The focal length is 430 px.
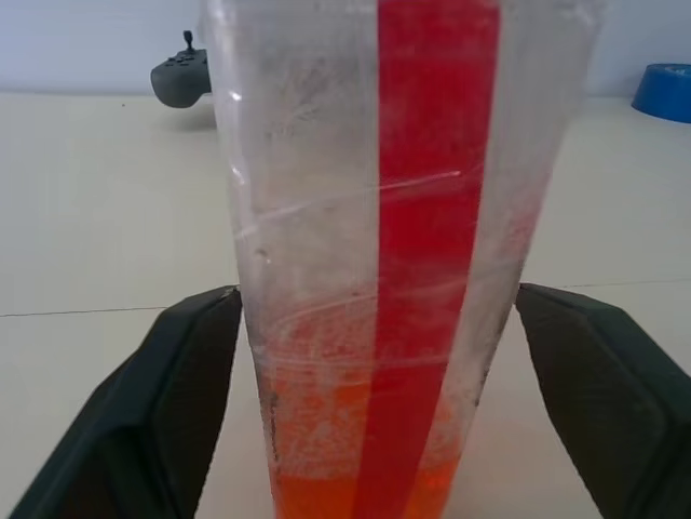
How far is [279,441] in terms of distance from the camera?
7.8 centimetres

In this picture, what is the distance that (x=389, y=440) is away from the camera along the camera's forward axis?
0.246 feet

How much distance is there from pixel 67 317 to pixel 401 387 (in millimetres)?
176

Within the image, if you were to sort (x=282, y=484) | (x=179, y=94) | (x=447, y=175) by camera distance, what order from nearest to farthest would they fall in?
1. (x=447, y=175)
2. (x=282, y=484)
3. (x=179, y=94)

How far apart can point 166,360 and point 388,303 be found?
0.112 feet

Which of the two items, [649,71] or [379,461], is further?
[649,71]

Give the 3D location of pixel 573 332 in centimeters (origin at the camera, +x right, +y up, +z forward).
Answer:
(4.0, -1.3, 7.5)

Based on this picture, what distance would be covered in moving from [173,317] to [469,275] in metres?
0.050

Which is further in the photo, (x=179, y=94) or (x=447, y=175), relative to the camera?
(x=179, y=94)

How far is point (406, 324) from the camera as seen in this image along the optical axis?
0.213 feet

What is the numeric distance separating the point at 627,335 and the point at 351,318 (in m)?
0.045

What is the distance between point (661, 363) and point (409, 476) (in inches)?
1.85

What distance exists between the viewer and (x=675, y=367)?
0.061 meters

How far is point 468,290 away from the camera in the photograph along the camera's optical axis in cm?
6.6

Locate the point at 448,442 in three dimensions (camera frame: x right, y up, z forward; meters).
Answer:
(0.019, -0.035, 0.081)

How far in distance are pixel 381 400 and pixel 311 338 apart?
16 millimetres

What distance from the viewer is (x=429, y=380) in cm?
7.0

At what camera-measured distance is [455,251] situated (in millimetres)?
61

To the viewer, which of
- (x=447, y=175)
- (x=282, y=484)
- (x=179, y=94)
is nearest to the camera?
(x=447, y=175)

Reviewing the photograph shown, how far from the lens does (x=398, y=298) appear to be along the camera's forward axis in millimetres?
63

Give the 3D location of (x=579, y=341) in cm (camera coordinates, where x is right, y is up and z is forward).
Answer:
(4.0, -1.4, 7.3)

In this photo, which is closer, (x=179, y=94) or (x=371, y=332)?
(x=371, y=332)

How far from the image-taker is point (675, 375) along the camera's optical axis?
0.195 ft
